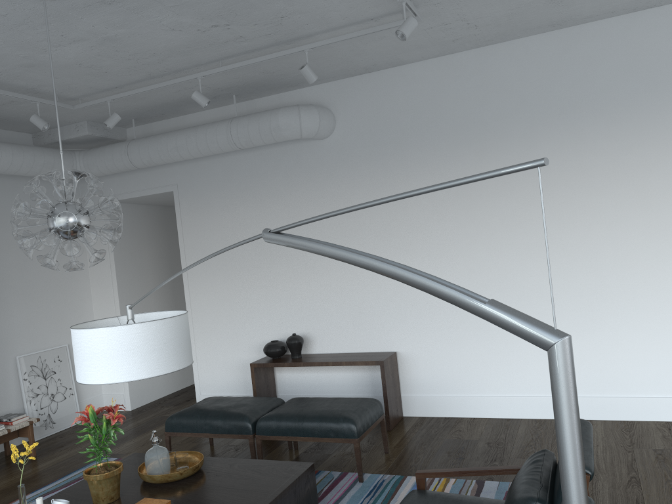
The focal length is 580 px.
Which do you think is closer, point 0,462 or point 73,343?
point 73,343

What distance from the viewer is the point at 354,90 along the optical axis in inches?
216

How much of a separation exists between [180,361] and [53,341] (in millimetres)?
4918

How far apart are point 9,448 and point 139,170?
3.10 metres

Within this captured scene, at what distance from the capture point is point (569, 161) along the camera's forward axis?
4.78 m

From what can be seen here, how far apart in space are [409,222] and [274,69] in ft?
5.90

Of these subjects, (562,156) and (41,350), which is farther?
(41,350)

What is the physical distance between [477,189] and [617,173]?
111 cm

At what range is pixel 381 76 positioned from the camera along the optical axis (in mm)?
5374

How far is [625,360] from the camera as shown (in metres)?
4.70

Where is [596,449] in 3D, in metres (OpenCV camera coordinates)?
(1.88, 1.42, 4.18)

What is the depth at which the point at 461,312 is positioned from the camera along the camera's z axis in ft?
17.1

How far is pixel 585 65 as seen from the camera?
470 centimetres

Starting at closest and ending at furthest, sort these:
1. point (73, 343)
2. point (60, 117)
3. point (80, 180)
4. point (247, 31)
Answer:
point (73, 343), point (247, 31), point (60, 117), point (80, 180)

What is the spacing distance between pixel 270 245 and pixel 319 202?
71cm

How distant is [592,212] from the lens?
4737mm

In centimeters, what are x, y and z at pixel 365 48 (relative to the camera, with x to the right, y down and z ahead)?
(24, -165, 471)

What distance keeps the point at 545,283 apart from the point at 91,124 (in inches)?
188

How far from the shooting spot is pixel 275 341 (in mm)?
5707

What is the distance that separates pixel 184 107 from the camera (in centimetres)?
593

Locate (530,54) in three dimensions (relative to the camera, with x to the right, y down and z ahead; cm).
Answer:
(162, -165, 486)

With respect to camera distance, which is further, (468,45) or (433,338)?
(433,338)

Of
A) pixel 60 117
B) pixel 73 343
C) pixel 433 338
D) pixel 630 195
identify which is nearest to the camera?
pixel 73 343
